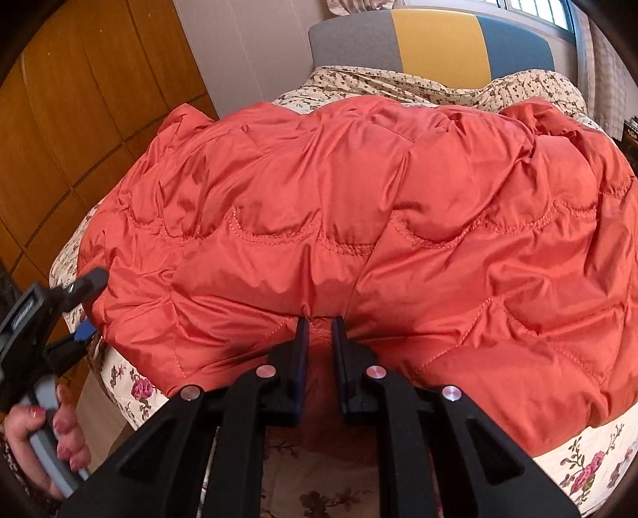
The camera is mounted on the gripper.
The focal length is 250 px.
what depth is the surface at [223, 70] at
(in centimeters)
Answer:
I'd say 118.8 cm.
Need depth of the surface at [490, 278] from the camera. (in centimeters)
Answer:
The camera is 8.4 cm from the surface at [490, 278].
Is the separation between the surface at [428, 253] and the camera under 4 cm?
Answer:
no
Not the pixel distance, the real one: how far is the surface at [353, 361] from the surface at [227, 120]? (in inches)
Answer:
About 8.7 in apart.
